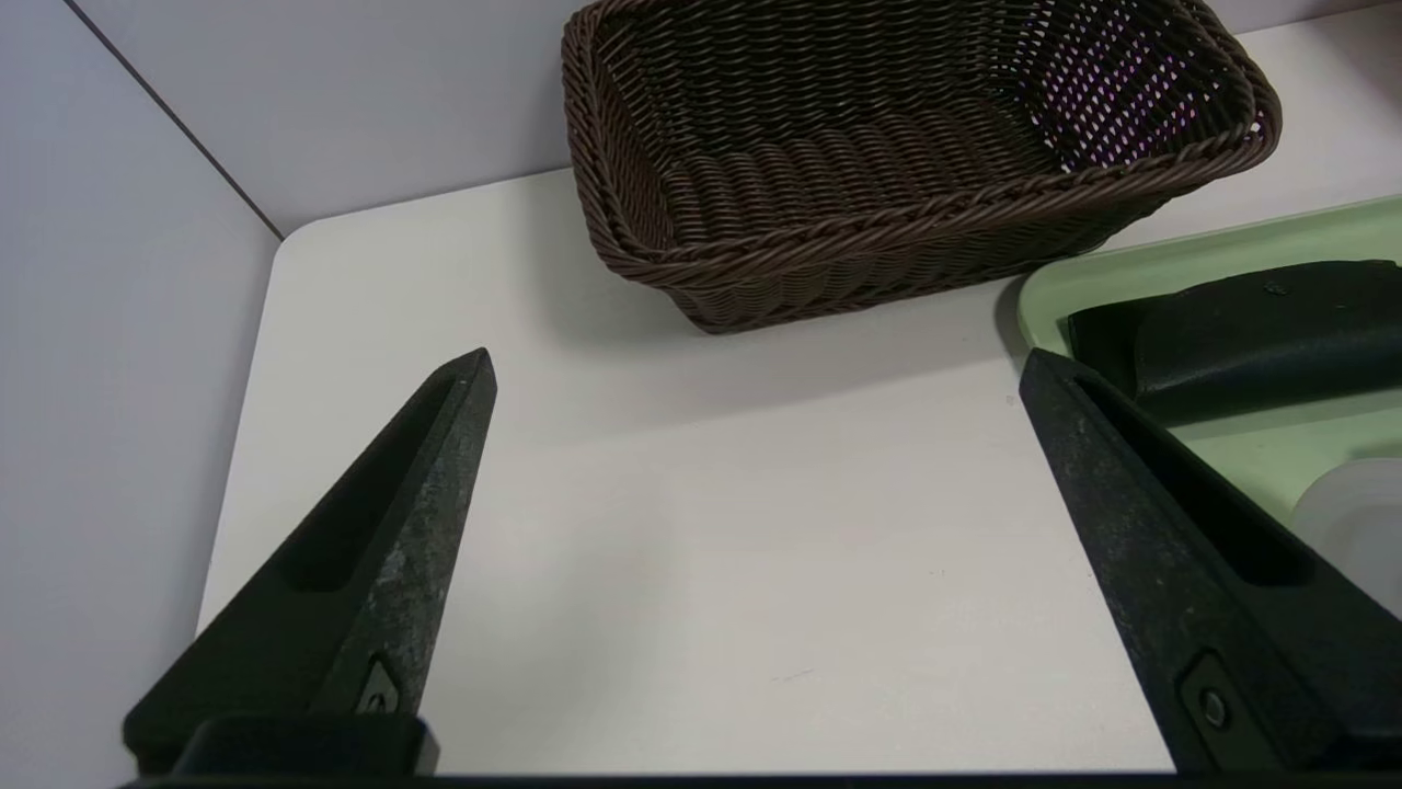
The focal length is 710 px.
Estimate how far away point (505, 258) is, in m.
0.44
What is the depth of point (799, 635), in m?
0.30
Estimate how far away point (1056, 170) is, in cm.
40.2
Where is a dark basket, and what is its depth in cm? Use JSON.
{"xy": [908, 141], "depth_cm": 43.2}
